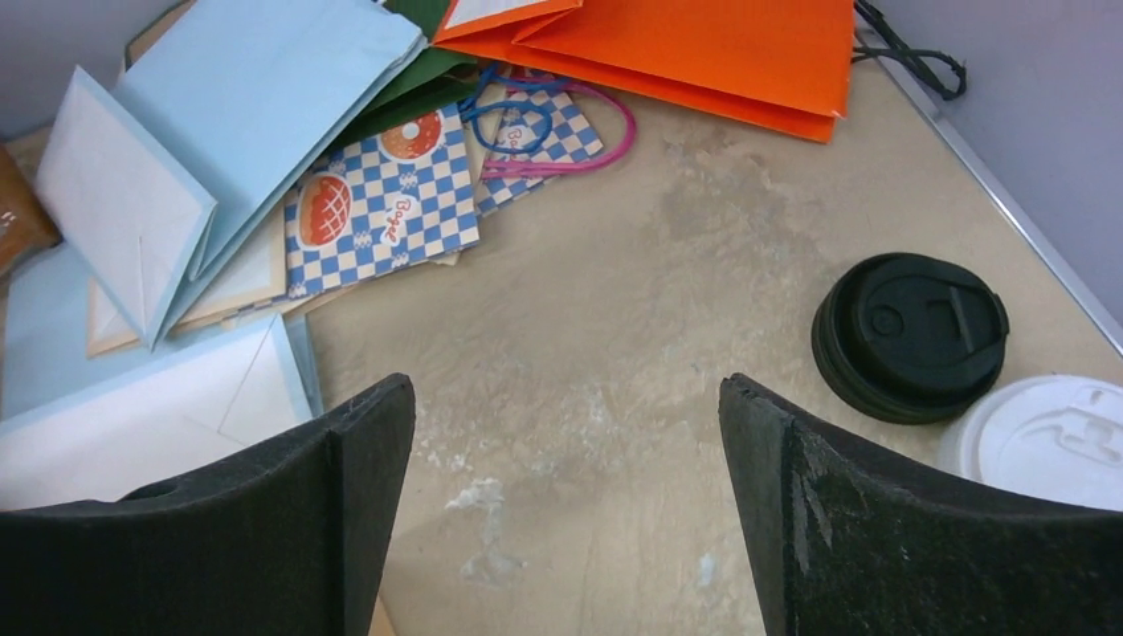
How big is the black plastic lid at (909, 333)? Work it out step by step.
Actual size ~ 8.7 cm
Edges: (895, 422), (923, 256)
Apparent size = sqrt((923 - 895)**2 + (422 - 256)**2) = 168 px
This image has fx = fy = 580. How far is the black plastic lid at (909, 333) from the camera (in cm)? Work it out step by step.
Depth = focal length * actual size / apparent size = 580 * 8.7 / 168 = 30.0 cm
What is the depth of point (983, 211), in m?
0.341
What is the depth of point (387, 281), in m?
0.375
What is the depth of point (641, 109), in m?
0.399
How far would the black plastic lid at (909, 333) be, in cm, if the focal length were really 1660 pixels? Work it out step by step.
Depth = focal length * actual size / apparent size = 1660 * 8.7 / 168 = 86.0 cm
